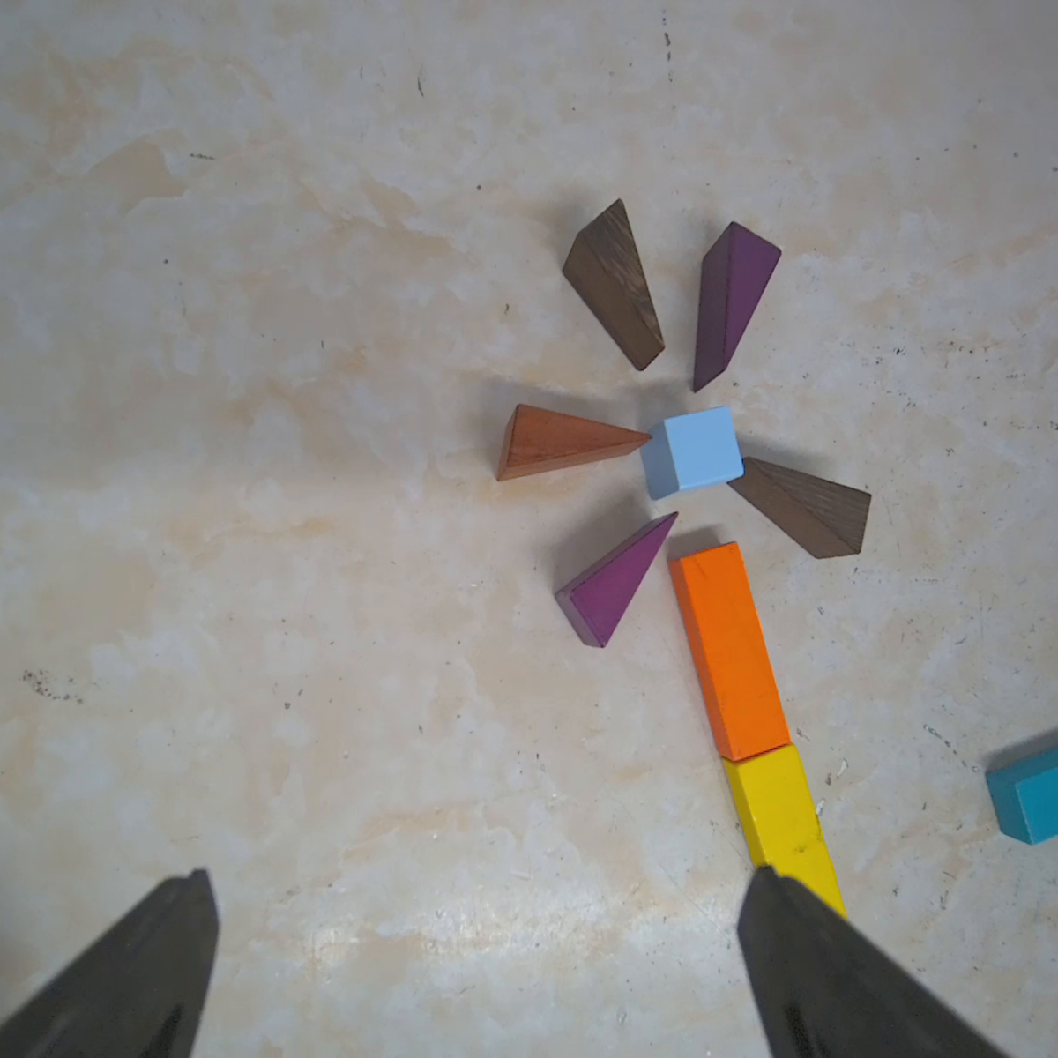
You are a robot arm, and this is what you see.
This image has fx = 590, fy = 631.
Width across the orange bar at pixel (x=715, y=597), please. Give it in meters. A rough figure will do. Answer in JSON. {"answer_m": 0.03}
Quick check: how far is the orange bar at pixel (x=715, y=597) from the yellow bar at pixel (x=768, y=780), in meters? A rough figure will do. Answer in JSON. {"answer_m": 0.08}
